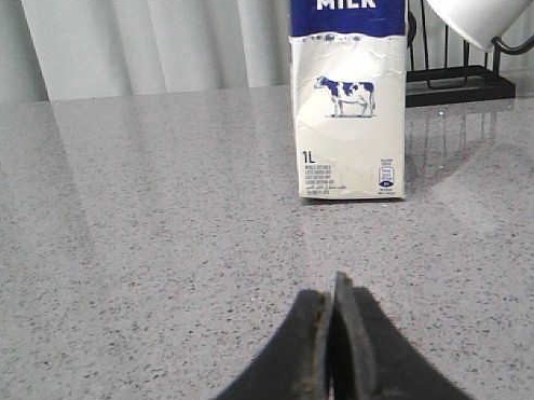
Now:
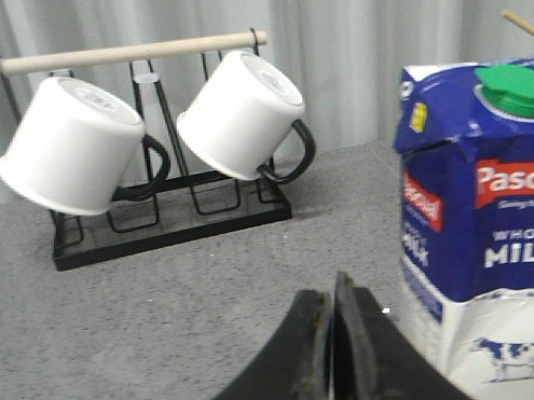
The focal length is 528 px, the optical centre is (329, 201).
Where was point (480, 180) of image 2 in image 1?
out of view
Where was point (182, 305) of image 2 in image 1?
[422, 135]
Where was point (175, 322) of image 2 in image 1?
[418, 142]
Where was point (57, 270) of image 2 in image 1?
hidden
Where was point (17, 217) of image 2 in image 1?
[275, 94]
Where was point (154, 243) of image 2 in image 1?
hidden
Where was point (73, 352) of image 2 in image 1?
hidden
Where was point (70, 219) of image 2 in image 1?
hidden
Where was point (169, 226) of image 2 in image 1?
hidden
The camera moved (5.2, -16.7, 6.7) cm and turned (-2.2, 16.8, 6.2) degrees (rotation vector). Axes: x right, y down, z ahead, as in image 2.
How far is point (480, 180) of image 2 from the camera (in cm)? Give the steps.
Same point in image 1: out of view, so can't triangulate
Depth ≈ 21.4 cm
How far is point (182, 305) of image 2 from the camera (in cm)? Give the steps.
Same point in image 1: (422, 135)
Lens distortion: small
With the camera's turn undone = (422, 135) rotated by (2.2, -16.8, -6.2) degrees = (258, 113)
Parallax in y = 113 − 305 = -192 px
Pixels from centre = 113 − 201 = -88 px
Depth = (focal length × move down − pixels from centre × move ahead) ÷ parallax = (528 × (-16.7) − (-88) × 6.7) ÷ (-192) = (-8817.6 − (-589.6)) ÷ (-192) = -8228 ÷ (-192) = 42.9 cm
